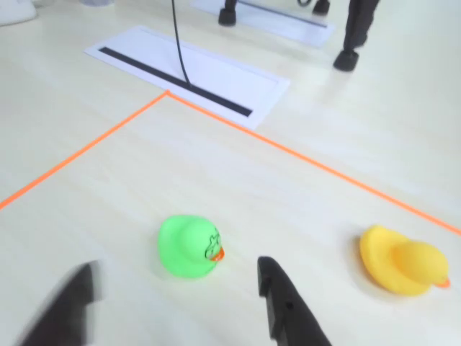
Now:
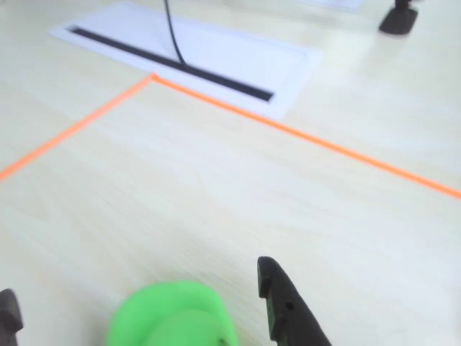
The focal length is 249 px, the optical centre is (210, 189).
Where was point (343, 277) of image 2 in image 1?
[278, 262]
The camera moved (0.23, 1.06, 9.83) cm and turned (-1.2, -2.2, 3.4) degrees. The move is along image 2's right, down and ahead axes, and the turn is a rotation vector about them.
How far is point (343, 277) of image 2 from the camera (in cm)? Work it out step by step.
Same point in image 1: (278, 262)
Lens distortion: small
Without the rotation = (278, 262) rotated by (1.2, 2.2, -3.4) degrees = (292, 253)
Parallax in x = 292 - 343 = -51 px
Pixels from centre = 292 - 210 = 82 px
Depth = (focal length × move right - pixels from centre × move ahead) / parallax = (249 × 0.23 - 82 × 9.83) / (-51) = (57.27 - 806.06) / (-51) = -748.79 / (-51) = 14.7 cm
